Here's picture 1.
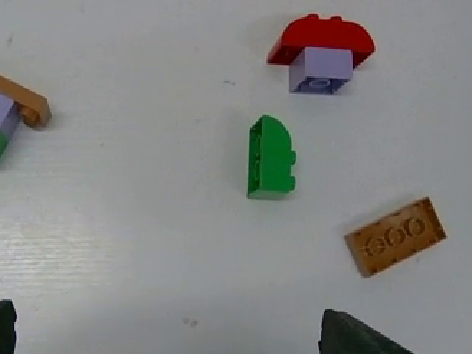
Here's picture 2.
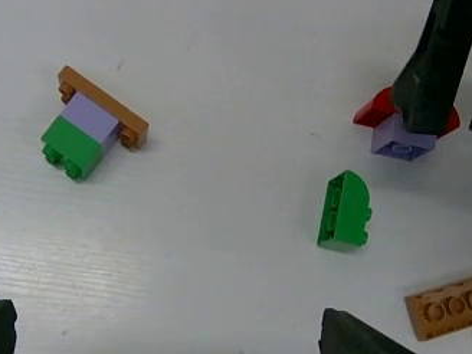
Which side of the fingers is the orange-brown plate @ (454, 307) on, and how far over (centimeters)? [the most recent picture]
19.0 to the right
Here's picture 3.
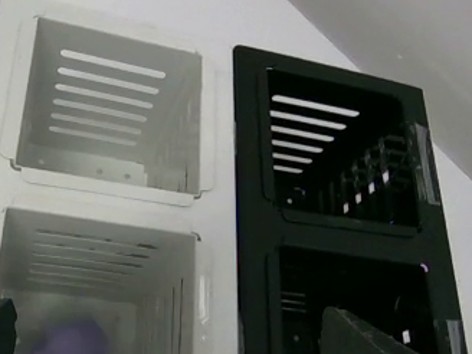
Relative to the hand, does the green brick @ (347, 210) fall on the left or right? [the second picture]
right
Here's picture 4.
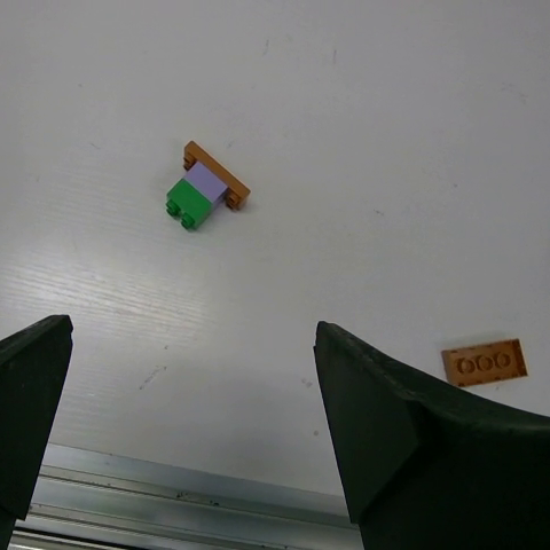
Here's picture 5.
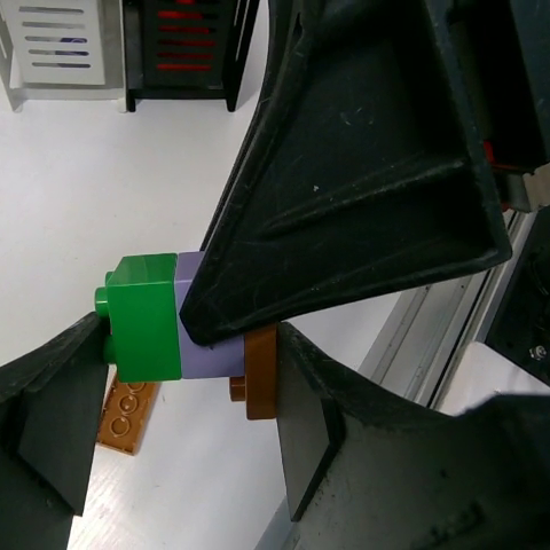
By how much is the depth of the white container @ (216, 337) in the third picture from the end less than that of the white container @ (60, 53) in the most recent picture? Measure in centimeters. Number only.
17.4
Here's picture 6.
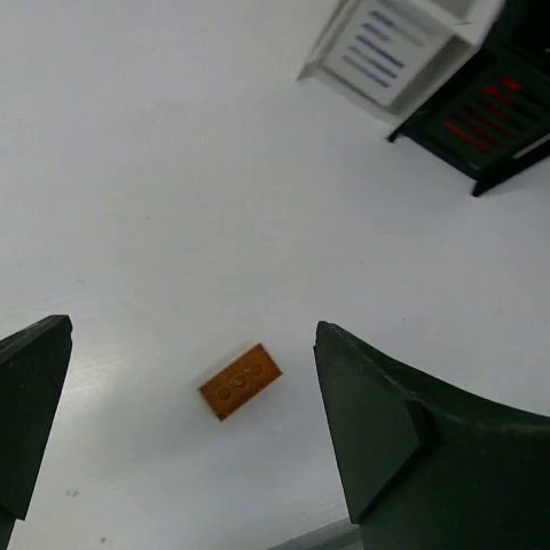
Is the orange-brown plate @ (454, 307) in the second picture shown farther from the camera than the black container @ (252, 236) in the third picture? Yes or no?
Yes
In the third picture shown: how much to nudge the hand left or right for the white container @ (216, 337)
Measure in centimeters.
1.7 to the right
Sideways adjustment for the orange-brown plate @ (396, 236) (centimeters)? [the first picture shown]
14.7 to the right
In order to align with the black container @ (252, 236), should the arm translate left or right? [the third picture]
right
